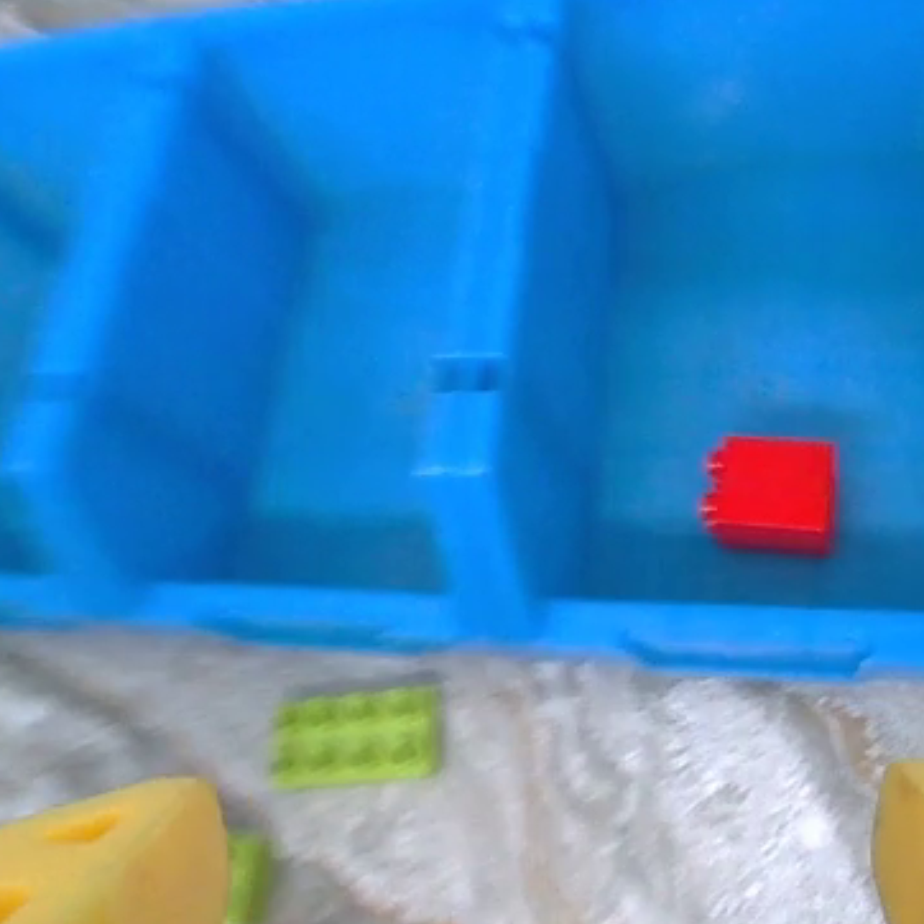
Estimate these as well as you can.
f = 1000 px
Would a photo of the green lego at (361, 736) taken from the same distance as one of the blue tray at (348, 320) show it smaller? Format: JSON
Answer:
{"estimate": "yes"}
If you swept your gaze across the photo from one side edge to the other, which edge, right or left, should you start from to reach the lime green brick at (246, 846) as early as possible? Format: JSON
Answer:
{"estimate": "left"}
